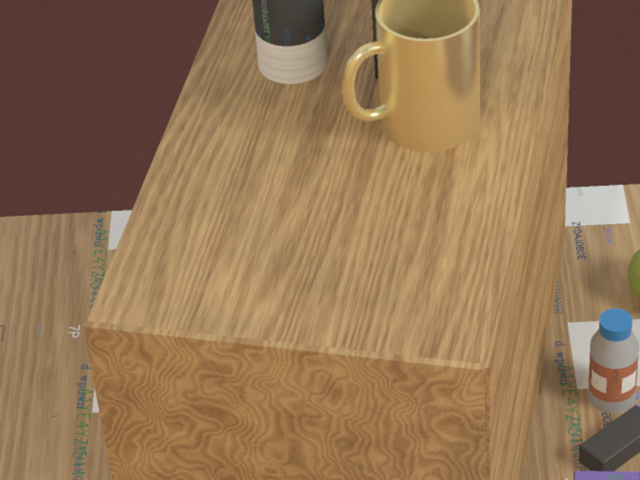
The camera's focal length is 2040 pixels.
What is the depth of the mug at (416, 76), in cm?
168.0
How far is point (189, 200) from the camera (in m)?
1.64
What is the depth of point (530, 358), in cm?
181.8
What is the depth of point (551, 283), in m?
1.97
